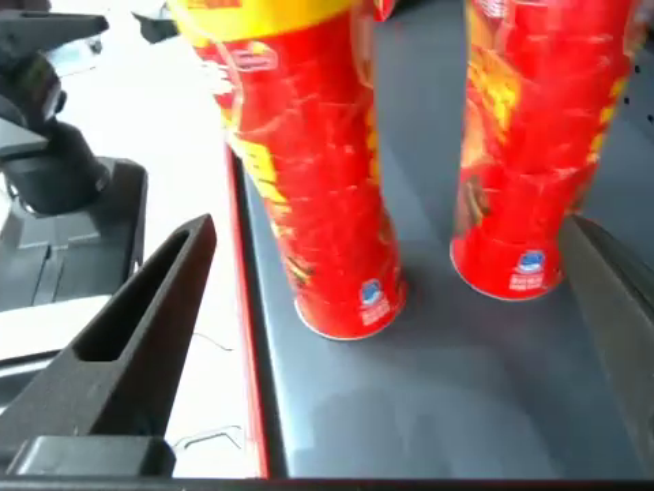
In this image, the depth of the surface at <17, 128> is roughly 0.40 meters.
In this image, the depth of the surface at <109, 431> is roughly 0.07 meters.
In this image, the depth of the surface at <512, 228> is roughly 0.20 meters.
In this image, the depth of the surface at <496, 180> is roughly 0.19 meters.
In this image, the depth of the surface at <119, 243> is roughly 0.47 meters.
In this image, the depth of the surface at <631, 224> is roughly 0.26 meters.
